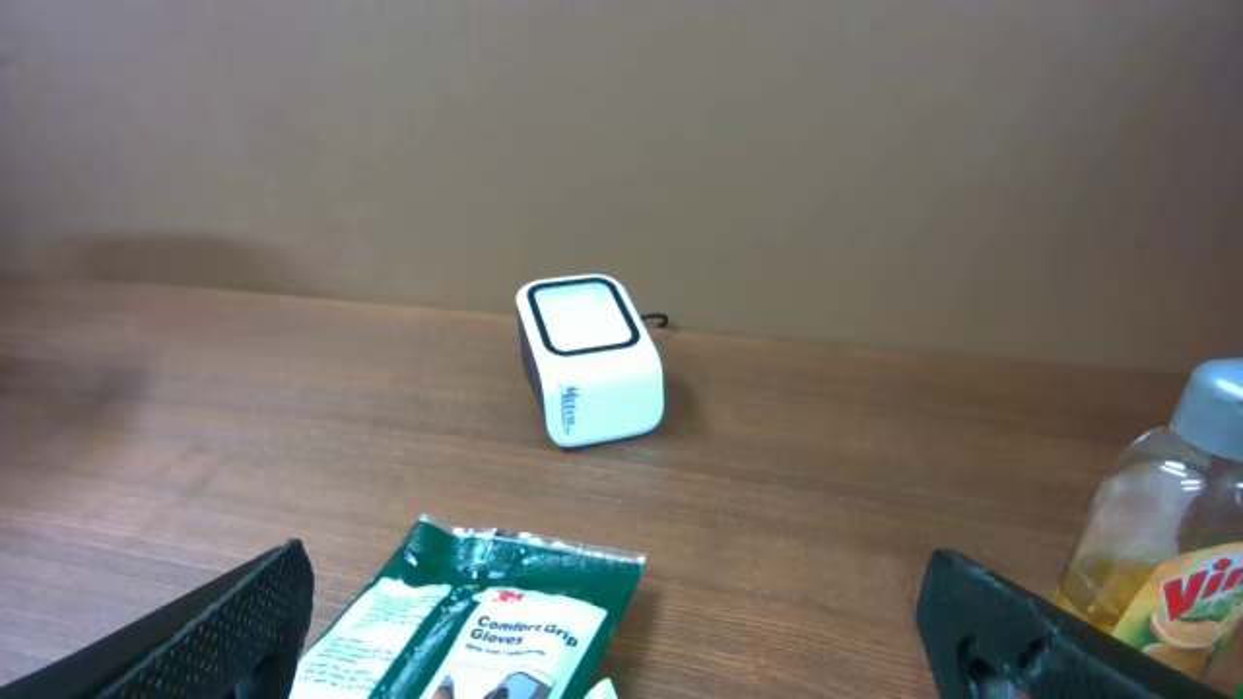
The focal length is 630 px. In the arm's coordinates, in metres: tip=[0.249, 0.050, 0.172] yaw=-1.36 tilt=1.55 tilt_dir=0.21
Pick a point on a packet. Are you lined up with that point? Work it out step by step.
Packet: at (480, 620)
Going straight down, the gripper lands: below the picture
Offset right in the picture ~ -0.062 m
Offset up in the picture ~ 0.135 m
Picture right, in the arm's axes = (cos(yaw), sin(yaw)) = (cos(-1.36), sin(-1.36)) = (0.209, -0.978)
Picture up, in the arm's axes = (-sin(yaw), cos(yaw)) = (0.978, 0.209)
Move = offset right * picture right + offset up * picture up = -0.062 * (0.209, -0.978) + 0.135 * (0.978, 0.209) = (0.119, 0.089) m
Goal = tip + move = (0.249, 0.050) + (0.119, 0.089) = (0.368, 0.139) m
Length of the move = sqrt(0.119**2 + 0.089**2) = 0.149 m
Lined up (within 0.02 m)? 0.149 >= 0.02, so no
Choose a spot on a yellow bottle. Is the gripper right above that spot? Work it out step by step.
Yellow bottle: at (1150, 585)
Going straight down, the gripper lands: below the picture
Offset right in the picture ~ 0.199 m
Offset up in the picture ~ 0.102 m
Picture right, in the arm's axes = (cos(yaw), sin(yaw)) = (cos(-1.36), sin(-1.36)) = (0.209, -0.978)
Picture up, in the arm's axes = (-sin(yaw), cos(yaw)) = (0.978, 0.209)
Move = offset right * picture right + offset up * picture up = 0.199 * (0.209, -0.978) + 0.102 * (0.978, 0.209) = (0.141, -0.173) m
Goal = tip + move = (0.249, 0.050) + (0.141, -0.173) = (0.390, -0.123) m
Length of the move = sqrt(0.141**2 + (-0.173)**2) = 0.223 m
Lined up (within 0.02 m)? 0.223 >= 0.02, so no
